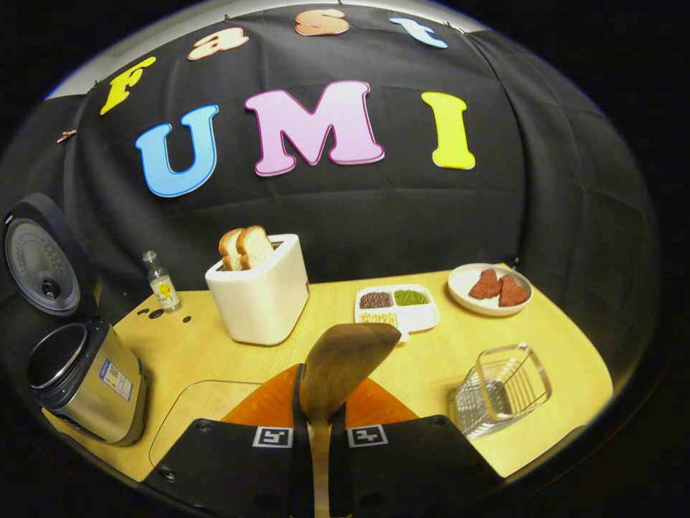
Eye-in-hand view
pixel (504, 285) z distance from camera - 17.1 in.
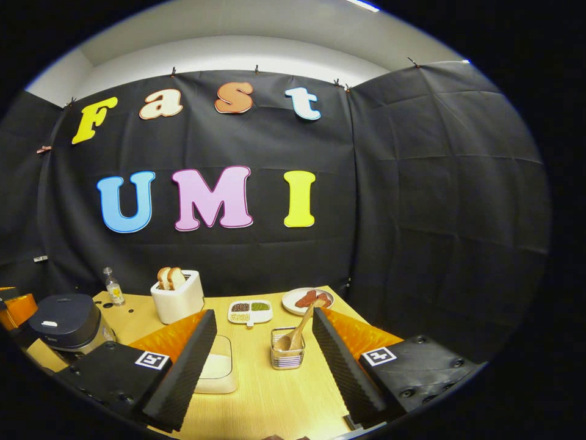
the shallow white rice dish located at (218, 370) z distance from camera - 12.7 in.
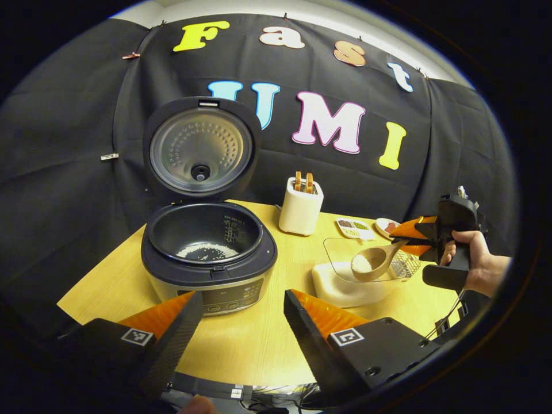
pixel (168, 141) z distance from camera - 11.1 in.
